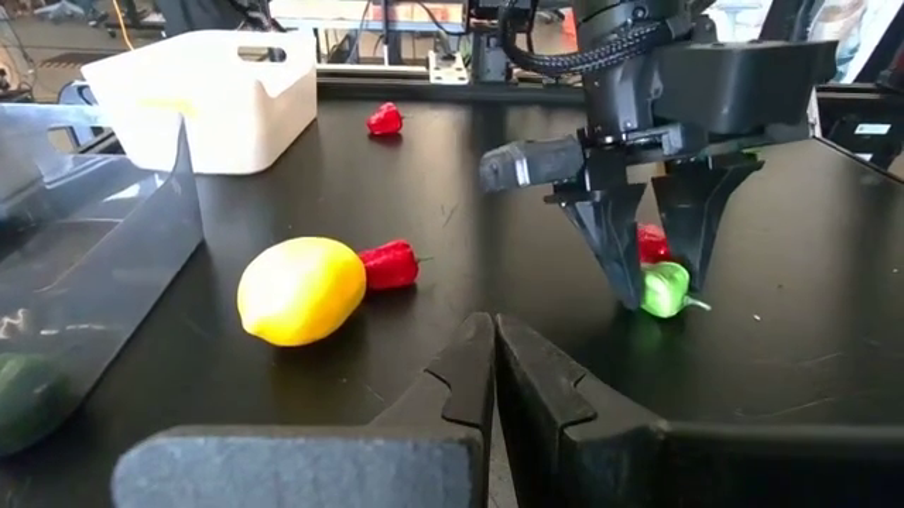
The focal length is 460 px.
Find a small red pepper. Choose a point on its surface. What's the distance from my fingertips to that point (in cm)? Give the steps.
Where the fingertips would meet: at (497, 338), depth ≈ 11.0 cm
Small red pepper: at (390, 261), depth ≈ 25.9 cm
Forward = object depth − fingertip depth = 25.9 − 11.0 = 14.9 cm
Right of the fingertips ≈ -4.7 cm
Down from the fingertips ≈ -1.7 cm
Total distance = √(forward² + right² + down²) = √(14.9² + (-4.7)² + (-1.7)²) = 15.7 cm
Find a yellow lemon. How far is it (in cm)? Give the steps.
Location: (302, 284)
Opposite edges: (238, 291), (365, 291)
Size in the image = 365 − 238 = 127 px
True size ≈ 6.0 cm
Distance from the camera = focal length × true size / size in the image = 460 × 6.0 / 127 = 21.7 cm
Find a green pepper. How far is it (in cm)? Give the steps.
Location: (667, 277)
Opposite edges: (666, 261), (676, 312)
Size in the image = √((676 − 666)² + (312 − 261)²) = 52 px
True size ≈ 2.9 cm
Distance from the camera = focal length × true size / size in the image = 460 × 2.9 / 52 = 25.7 cm
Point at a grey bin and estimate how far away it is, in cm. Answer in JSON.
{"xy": [86, 287], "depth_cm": 19.4}
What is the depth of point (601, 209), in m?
0.229
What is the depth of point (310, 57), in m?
0.483
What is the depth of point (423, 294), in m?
0.267
